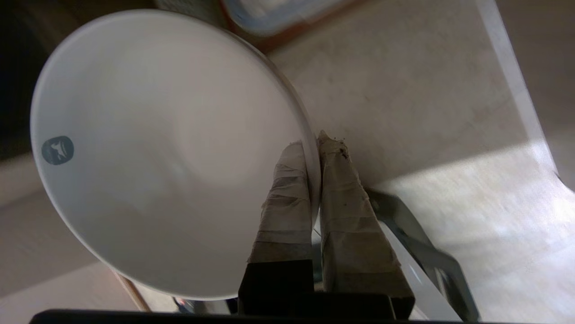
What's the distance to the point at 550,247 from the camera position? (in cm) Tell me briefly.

The camera sees the point at 550,247 at a depth of 62.4 cm.

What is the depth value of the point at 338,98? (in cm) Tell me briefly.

From the lens, the point at 338,98 is about 62.7 cm away.

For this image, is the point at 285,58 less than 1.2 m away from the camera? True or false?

True.

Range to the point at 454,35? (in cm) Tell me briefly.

The z-distance from the camera to the point at 454,35 is 52.4 cm.

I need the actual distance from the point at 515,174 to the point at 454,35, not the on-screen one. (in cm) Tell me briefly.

The point at 515,174 and the point at 454,35 are 31.1 cm apart.

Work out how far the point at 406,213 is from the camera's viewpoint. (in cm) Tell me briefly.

Seen from the camera, the point at 406,213 lies at a depth of 62.7 cm.

